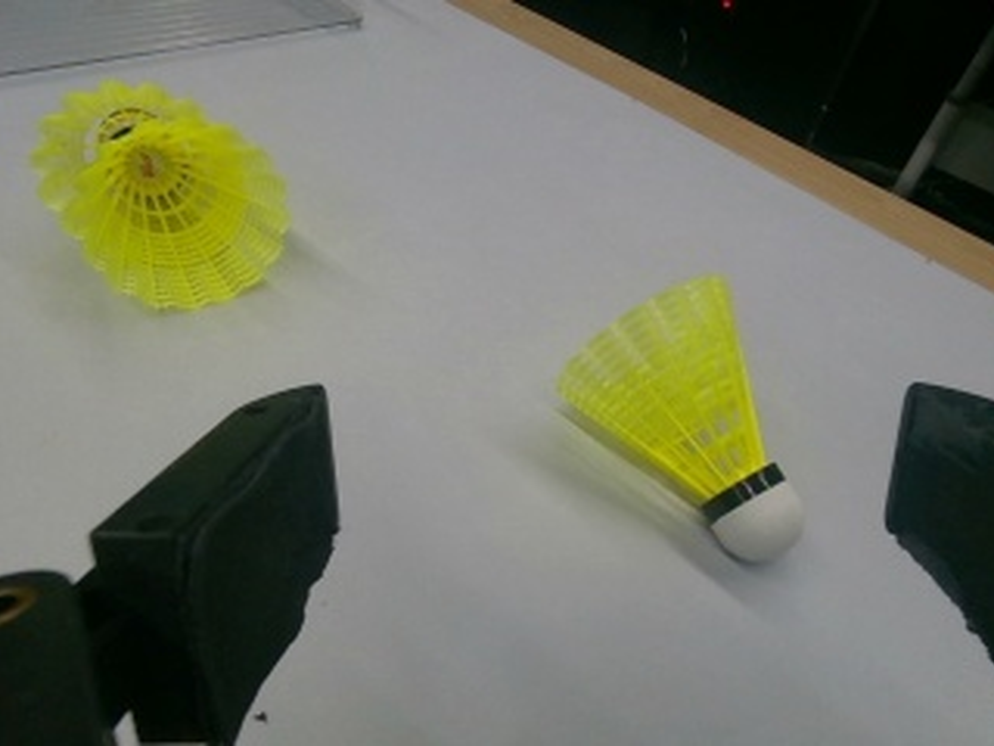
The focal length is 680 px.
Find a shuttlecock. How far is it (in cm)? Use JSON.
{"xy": [656, 380], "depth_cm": 19.4}
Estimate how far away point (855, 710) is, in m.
0.178
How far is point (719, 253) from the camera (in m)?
0.320
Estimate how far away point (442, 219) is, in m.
0.301
